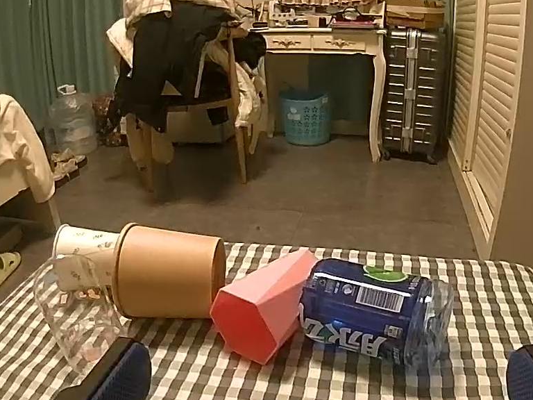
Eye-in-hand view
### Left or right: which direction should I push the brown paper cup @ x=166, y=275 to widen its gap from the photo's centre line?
left

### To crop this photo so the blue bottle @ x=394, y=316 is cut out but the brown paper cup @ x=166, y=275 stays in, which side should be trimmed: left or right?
right

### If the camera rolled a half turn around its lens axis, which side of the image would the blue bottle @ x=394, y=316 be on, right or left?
left

